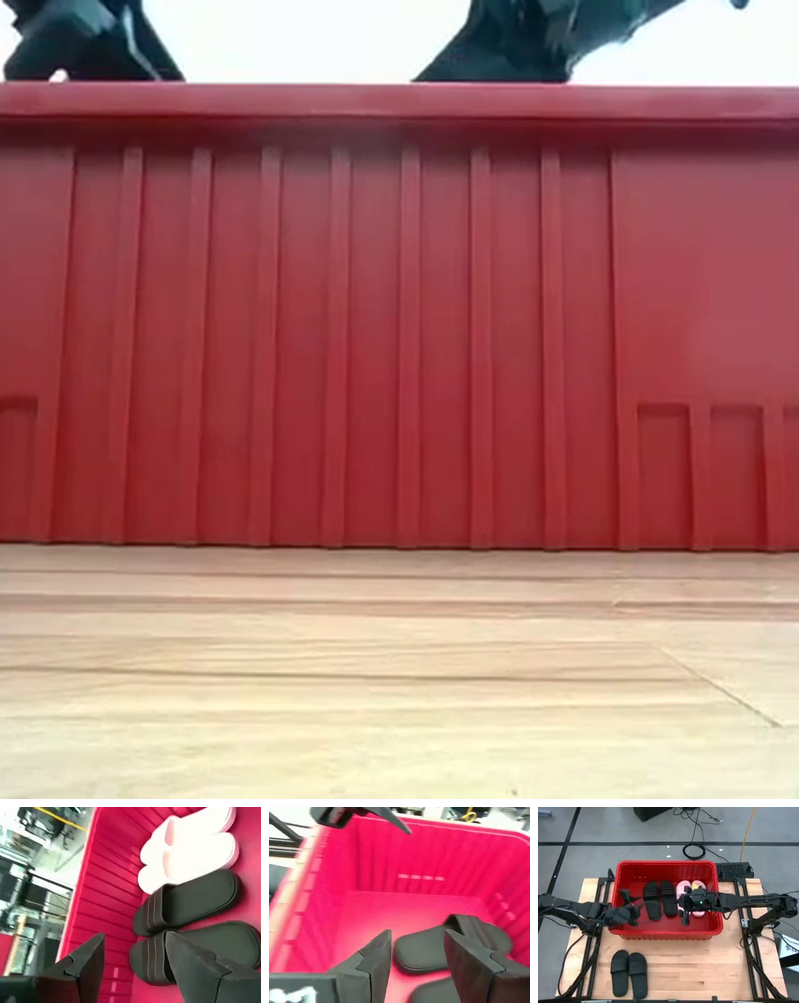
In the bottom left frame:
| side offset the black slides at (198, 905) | 14.8 cm right |
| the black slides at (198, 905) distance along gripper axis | 23.2 cm |
